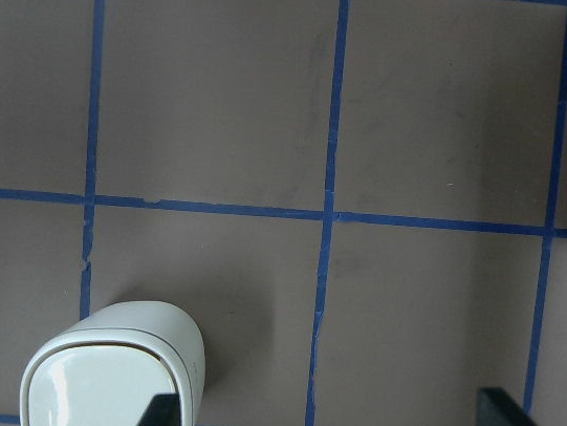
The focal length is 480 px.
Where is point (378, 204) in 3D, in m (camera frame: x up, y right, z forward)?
(0.009, 0.098, 0.496)

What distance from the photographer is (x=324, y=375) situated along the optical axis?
508mm

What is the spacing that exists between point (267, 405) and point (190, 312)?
129 mm

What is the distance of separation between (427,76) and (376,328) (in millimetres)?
264

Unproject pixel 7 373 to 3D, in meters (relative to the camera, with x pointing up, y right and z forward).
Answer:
(-0.167, -0.287, 0.505)

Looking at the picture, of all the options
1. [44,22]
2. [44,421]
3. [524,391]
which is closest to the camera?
[44,421]

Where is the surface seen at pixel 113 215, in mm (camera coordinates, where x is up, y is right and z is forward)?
(-3, -172, 494)

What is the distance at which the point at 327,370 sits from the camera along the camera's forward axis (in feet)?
1.665

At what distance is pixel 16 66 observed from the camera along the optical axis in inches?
18.93

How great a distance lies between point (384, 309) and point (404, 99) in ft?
0.710

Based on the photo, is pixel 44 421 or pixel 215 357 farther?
pixel 215 357

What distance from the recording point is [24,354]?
504mm

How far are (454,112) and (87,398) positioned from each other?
0.422 m

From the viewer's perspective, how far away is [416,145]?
0.492 m

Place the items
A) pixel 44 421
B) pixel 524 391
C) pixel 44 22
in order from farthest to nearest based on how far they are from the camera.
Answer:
pixel 524 391 → pixel 44 22 → pixel 44 421

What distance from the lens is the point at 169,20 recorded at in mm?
480

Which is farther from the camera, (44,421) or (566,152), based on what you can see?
(566,152)

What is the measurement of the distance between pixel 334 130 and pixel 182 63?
16.4cm

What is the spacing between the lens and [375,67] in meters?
0.486

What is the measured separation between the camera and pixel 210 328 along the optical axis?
1.650ft

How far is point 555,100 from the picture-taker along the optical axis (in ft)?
1.606

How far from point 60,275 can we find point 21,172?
0.360ft

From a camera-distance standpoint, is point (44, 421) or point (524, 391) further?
point (524, 391)
